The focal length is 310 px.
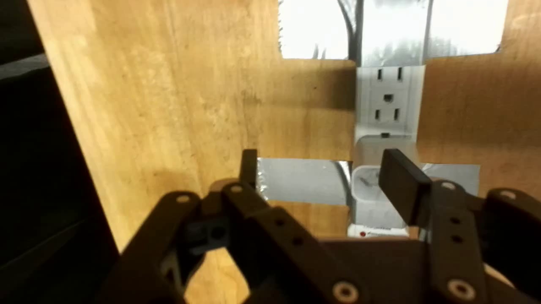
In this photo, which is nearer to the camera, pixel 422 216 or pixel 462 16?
pixel 422 216

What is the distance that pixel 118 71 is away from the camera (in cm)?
30.2

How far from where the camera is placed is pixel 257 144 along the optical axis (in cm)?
29.4

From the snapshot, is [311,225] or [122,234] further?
[122,234]

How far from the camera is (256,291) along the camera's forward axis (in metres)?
0.077

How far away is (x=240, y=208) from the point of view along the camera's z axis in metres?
0.106

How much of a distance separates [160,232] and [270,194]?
22.3 cm

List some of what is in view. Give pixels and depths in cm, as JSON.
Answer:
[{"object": "strip", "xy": [390, 87], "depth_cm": 21.4}, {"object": "block", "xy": [365, 181], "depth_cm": 19.7}]

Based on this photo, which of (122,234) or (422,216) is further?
(122,234)

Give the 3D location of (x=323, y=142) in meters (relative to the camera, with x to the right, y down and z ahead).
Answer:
(0.046, -0.010, 0.275)

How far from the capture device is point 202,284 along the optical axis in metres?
0.402

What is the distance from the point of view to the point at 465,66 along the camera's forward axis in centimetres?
22.2

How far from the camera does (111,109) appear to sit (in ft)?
1.061

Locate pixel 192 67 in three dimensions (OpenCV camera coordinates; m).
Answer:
(-0.072, -0.078, 0.280)

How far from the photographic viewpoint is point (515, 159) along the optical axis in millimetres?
238

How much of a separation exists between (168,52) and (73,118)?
0.150 m

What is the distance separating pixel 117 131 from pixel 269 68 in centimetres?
18.5

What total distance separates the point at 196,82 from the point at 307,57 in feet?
0.346
